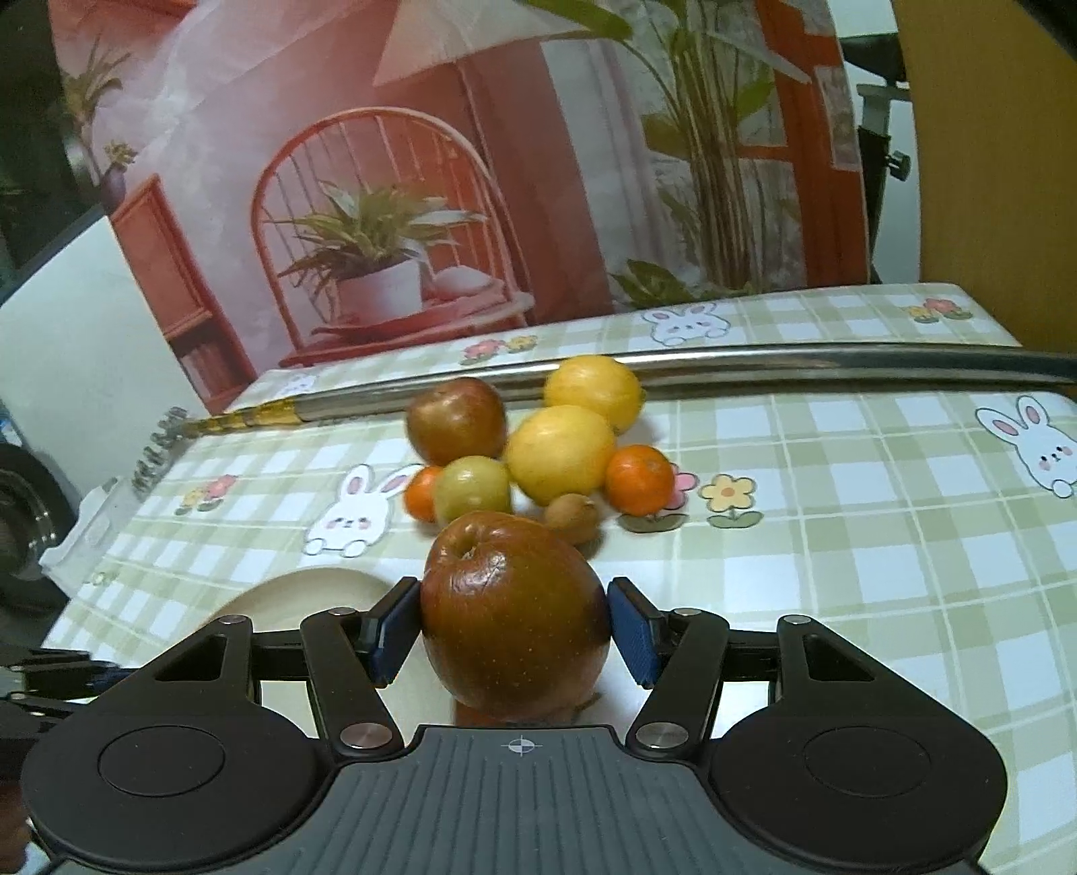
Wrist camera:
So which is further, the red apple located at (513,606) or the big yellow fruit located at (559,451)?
the big yellow fruit
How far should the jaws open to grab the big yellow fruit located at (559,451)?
6.0cm
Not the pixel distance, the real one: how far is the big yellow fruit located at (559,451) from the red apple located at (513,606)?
15.3cm
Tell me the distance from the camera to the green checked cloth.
19.7cm
